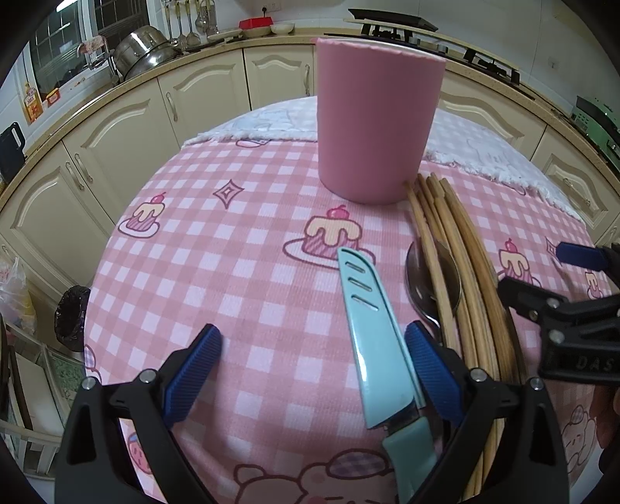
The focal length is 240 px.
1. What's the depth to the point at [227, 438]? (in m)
Close to 0.084 metres.
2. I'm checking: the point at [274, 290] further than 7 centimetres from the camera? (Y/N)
Y
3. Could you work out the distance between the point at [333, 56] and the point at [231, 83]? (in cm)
That's roughly 110.1 centimetres.
